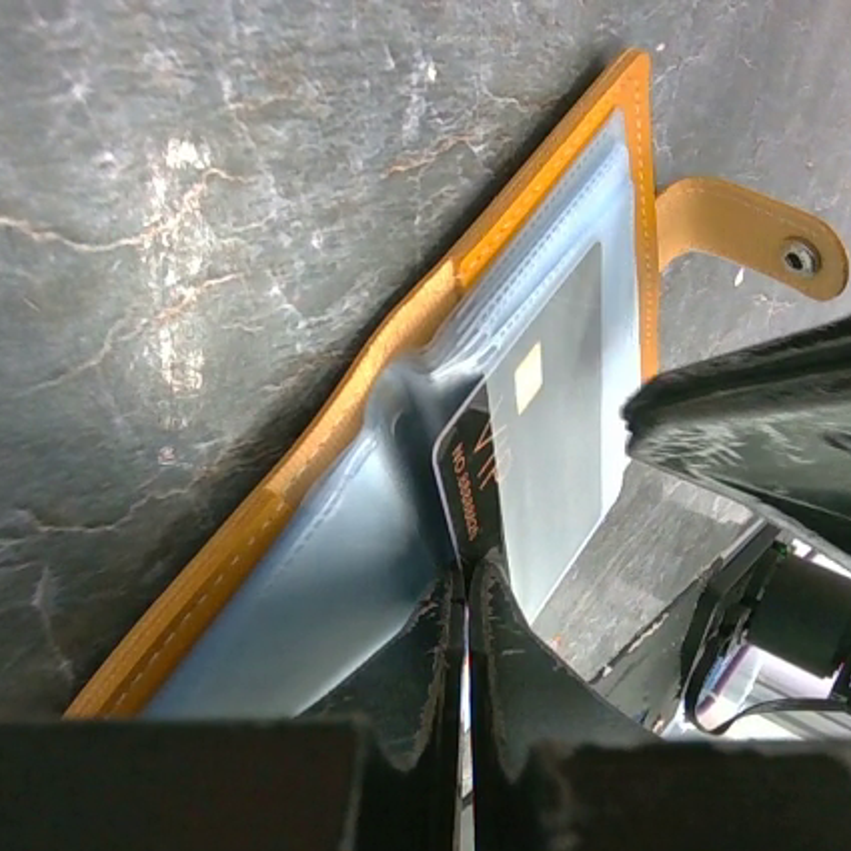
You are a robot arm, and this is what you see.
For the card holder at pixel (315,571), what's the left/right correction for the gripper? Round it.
2 centimetres to the left.
